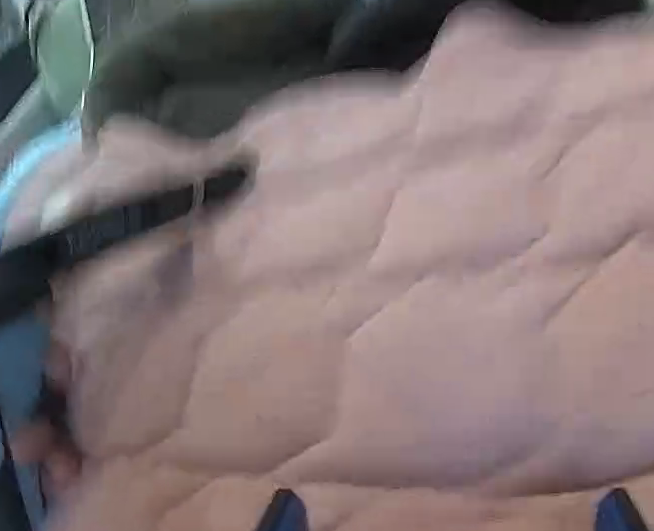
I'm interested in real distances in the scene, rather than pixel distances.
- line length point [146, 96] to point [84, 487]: 34.2 cm
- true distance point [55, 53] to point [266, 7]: 125.5 cm
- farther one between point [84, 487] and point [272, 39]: point [272, 39]
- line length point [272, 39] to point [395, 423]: 41.8 cm
